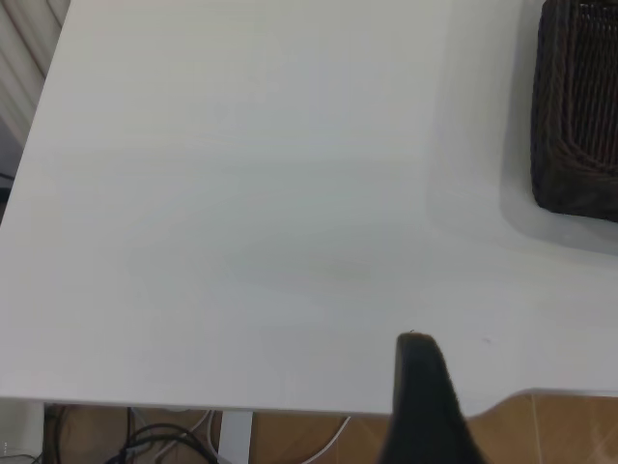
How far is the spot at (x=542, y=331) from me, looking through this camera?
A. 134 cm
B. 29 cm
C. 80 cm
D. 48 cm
D

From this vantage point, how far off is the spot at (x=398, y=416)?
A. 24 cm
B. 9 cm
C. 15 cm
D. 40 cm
B

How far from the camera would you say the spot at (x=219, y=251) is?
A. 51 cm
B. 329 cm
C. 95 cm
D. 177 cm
A

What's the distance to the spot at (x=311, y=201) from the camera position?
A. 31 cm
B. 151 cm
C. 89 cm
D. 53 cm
D

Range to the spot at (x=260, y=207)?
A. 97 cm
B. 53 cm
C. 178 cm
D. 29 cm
B

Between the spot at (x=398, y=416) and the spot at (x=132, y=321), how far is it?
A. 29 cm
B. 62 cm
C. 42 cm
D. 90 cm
C

